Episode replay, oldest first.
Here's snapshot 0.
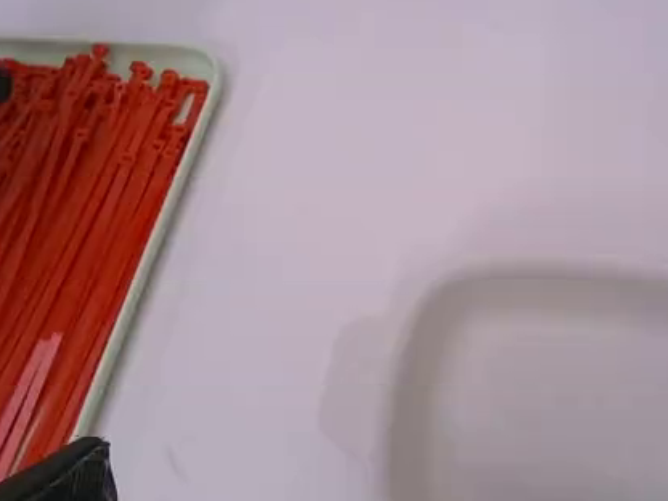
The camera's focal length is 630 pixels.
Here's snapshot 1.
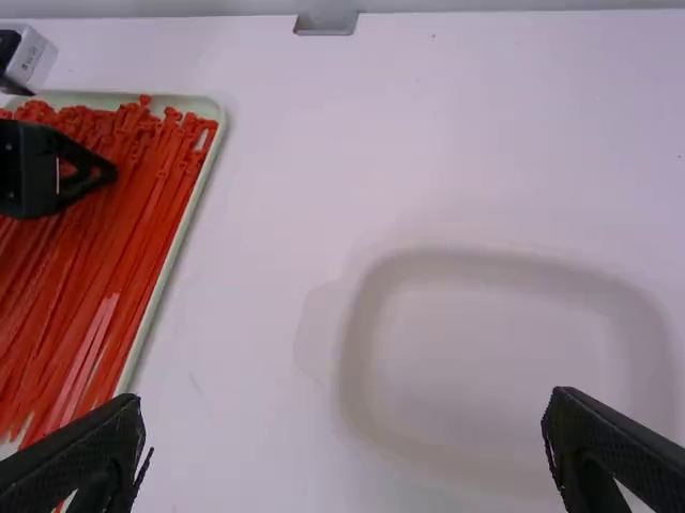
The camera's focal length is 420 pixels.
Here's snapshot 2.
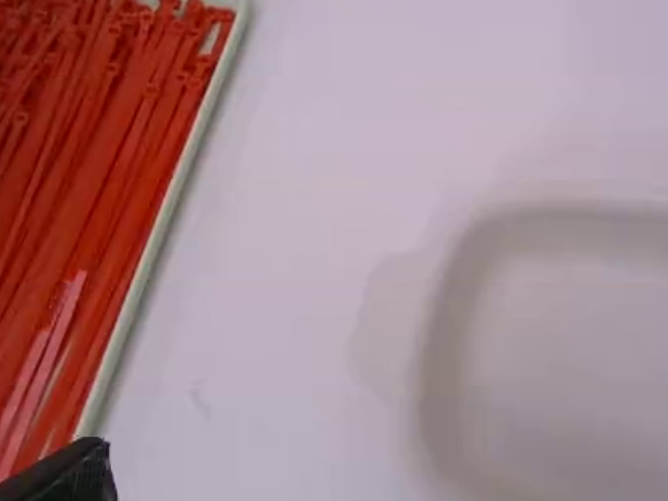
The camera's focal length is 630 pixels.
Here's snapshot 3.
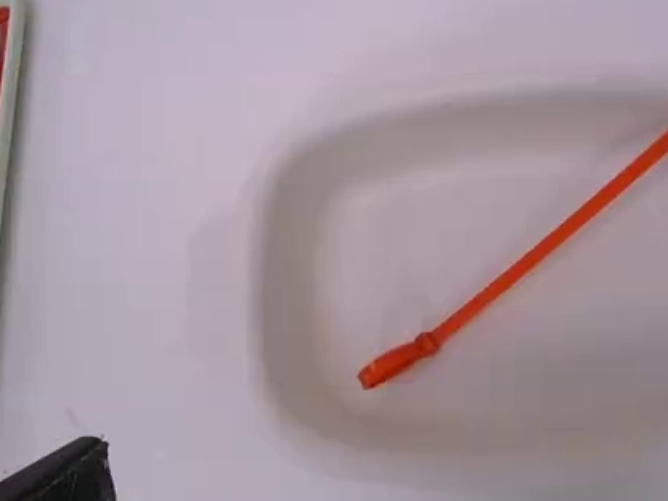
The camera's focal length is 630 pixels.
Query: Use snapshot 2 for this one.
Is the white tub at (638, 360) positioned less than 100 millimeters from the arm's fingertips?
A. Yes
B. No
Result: B
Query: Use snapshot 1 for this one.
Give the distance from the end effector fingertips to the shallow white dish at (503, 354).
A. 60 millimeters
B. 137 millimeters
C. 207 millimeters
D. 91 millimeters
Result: C
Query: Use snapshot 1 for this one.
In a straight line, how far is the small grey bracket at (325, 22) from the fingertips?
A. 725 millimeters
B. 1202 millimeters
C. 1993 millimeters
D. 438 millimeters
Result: D
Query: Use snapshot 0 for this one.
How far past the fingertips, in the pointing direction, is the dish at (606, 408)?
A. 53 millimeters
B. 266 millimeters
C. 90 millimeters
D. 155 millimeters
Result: D
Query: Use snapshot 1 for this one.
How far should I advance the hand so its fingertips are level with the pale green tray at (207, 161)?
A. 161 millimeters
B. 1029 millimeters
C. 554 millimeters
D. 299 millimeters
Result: D
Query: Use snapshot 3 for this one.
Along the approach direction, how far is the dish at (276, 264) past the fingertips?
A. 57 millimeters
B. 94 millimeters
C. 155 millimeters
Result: C
